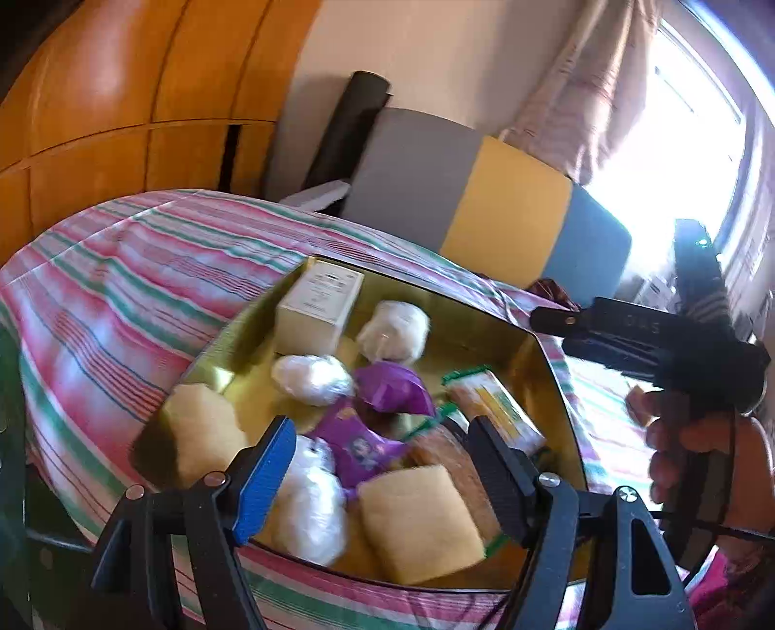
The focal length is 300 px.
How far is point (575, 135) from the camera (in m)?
0.740
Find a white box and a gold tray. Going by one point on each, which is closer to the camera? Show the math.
White box: pixel (313, 311), depth ≈ 22.6 cm
Gold tray: pixel (466, 338), depth ≈ 33.2 cm
Comparison: 22.6 < 33.2
Closer: white box
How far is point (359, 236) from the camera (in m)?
0.495
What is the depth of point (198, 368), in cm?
15.5
